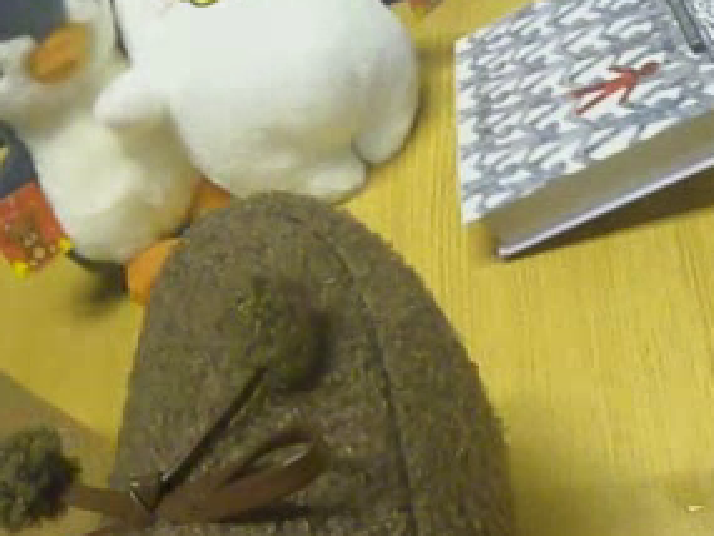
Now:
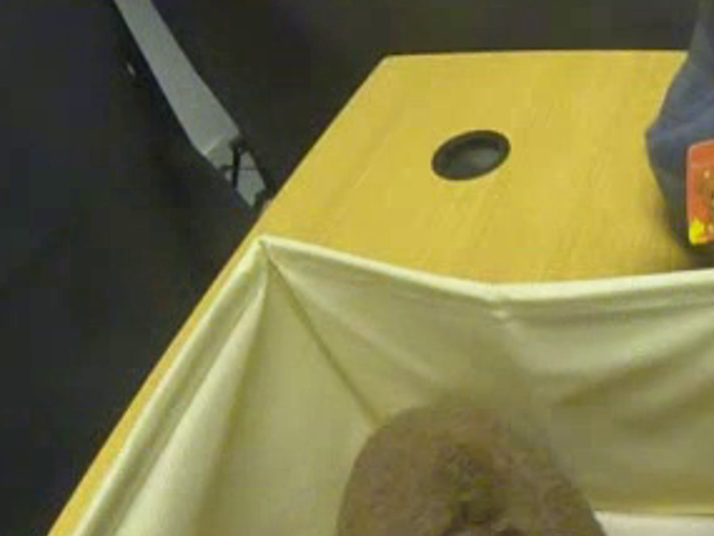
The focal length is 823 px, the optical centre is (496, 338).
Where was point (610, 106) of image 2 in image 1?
hidden
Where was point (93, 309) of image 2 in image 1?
out of view
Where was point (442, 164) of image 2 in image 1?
out of view
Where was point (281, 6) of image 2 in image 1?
out of view
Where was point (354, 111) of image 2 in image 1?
out of view
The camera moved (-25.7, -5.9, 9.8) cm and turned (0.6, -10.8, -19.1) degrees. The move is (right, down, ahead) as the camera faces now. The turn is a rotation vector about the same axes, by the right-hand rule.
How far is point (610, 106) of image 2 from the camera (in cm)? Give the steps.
Same point in image 1: hidden, so can't triangulate
Estimated depth: about 59.5 cm
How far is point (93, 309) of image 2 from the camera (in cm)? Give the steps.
Same point in image 1: out of view, so can't triangulate
Estimated depth: about 81.5 cm
